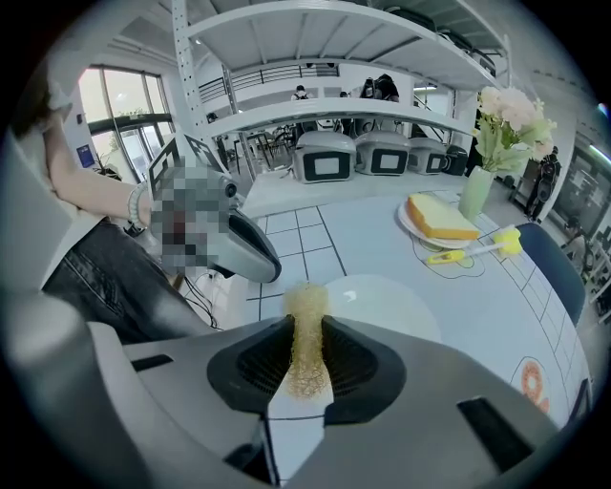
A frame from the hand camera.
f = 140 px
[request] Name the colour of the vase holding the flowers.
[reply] Pale green
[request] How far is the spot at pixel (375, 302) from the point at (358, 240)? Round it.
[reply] That's roughly 0.11 metres.
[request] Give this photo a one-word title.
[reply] Gripper
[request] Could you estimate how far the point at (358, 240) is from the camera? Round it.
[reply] Its depth is about 0.24 metres.
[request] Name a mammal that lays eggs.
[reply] The platypus is a mammal that lays eggs.
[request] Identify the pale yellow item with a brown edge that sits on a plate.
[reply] It is a slice of bread, possibly a toy one.
